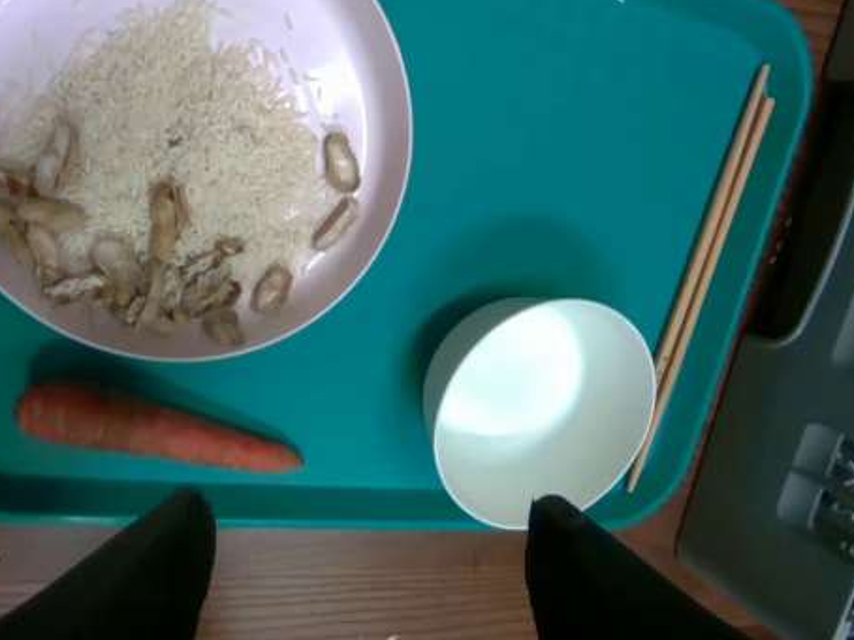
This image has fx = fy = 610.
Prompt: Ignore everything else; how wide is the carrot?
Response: 0.021 metres.

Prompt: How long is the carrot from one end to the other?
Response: 0.116 metres.

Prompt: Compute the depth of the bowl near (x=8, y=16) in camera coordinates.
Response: 0.222 metres.

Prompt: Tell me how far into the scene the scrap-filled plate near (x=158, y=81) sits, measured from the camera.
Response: 0.240 metres.

